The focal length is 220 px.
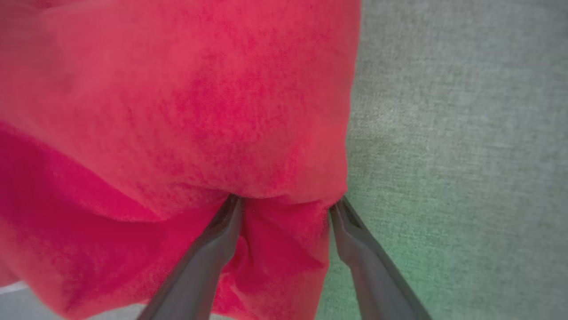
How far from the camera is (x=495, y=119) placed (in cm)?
8.3

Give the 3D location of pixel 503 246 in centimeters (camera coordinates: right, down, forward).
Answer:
(8.9, 3.5, 8.6)

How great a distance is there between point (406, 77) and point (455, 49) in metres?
0.022

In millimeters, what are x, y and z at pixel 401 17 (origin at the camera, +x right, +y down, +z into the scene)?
(47, -58, 87)

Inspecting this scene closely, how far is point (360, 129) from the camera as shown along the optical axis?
91 mm

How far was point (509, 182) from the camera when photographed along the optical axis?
83 millimetres

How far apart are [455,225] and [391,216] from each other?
0.026m

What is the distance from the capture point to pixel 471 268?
0.090 metres

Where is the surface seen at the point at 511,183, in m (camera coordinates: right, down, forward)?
(0.089, 0.009, 0.083)

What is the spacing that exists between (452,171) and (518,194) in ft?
0.088

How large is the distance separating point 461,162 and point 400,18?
0.063 m

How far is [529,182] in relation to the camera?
0.269 ft

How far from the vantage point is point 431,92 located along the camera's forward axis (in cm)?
8.6

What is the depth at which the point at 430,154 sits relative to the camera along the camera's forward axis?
87mm

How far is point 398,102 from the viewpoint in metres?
0.088

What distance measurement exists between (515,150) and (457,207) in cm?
3.1

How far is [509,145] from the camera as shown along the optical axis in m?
0.083
